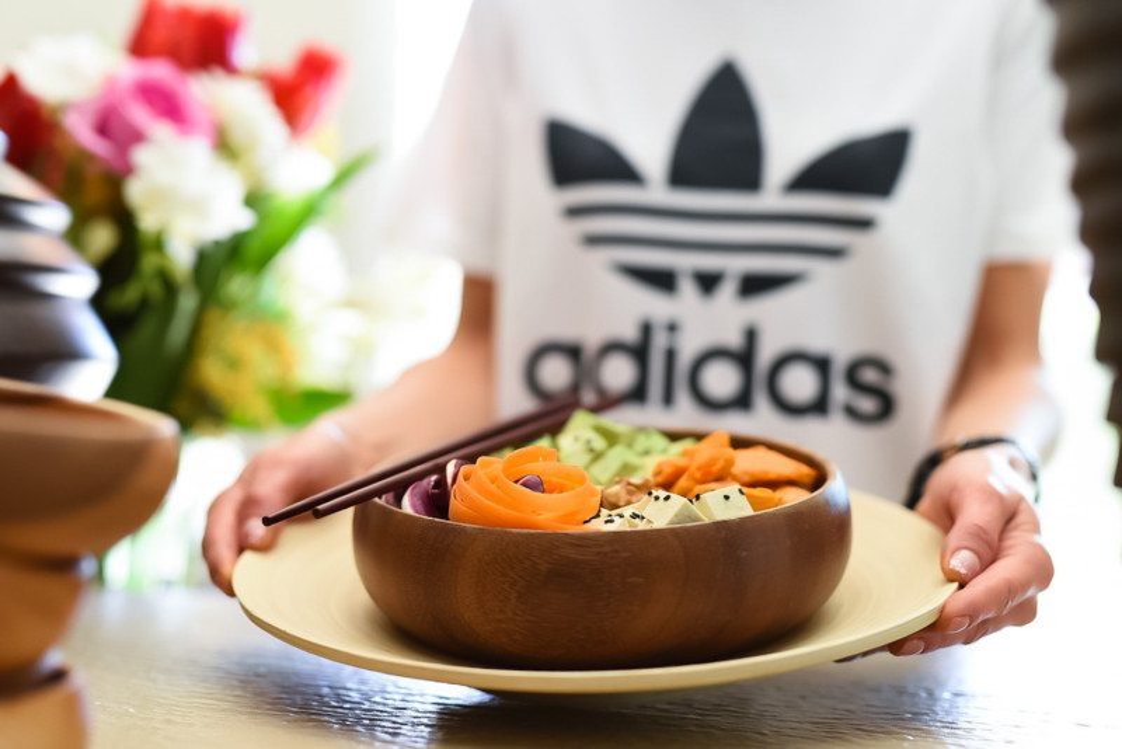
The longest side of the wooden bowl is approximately 17 centimeters.
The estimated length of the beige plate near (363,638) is 27 centimeters.
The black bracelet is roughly 6 centimeters across.
